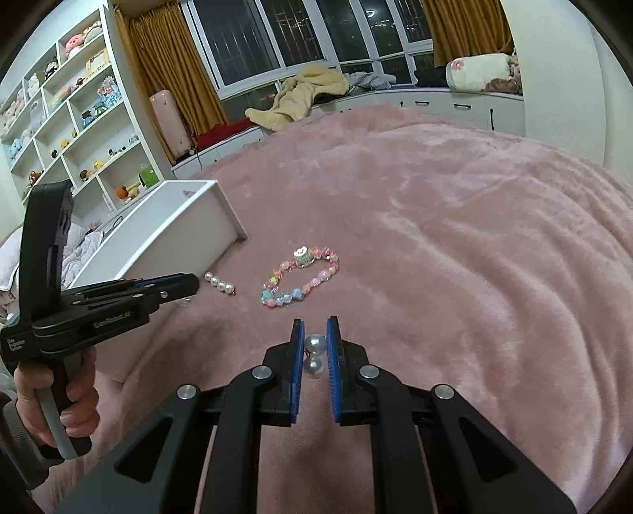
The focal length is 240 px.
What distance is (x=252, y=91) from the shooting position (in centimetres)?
182.9

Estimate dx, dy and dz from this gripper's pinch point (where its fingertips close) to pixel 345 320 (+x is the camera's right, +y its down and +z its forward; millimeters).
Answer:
(21, 9, 58)

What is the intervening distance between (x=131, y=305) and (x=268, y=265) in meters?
0.169

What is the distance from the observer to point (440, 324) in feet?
0.506

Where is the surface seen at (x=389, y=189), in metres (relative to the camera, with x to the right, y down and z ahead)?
(0.101, -0.104, 0.321)

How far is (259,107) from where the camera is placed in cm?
193.7

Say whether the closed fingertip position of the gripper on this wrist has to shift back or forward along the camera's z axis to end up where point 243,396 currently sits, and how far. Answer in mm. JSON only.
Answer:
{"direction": "back", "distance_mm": 67}

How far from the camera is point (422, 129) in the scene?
1.583ft

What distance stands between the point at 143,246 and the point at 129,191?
1.389m

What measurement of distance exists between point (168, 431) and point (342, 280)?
18.9cm

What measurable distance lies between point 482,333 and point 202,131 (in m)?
2.136

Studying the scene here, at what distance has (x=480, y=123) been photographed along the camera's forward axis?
40.36 inches

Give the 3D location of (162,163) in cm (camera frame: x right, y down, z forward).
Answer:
(-97.4, -62.8, 121.7)

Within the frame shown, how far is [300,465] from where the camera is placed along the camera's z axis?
4.19 inches

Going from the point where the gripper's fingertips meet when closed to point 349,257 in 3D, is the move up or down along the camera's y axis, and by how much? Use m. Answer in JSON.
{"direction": "up", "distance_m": 0.042}

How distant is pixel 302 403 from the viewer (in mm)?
142

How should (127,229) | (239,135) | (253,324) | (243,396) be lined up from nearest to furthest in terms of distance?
(243,396)
(253,324)
(127,229)
(239,135)

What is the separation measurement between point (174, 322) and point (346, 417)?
0.266m

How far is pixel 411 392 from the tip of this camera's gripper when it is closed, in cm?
6.7

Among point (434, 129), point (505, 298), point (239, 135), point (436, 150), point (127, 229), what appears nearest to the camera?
point (505, 298)

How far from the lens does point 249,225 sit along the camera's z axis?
1.165ft

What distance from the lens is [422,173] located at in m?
0.329

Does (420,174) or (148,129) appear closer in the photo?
(420,174)

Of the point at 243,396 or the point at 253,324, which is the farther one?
the point at 253,324

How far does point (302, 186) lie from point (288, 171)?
8.5 cm

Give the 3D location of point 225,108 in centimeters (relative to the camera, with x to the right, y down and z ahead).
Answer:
(-84.4, -143.3, 179.9)
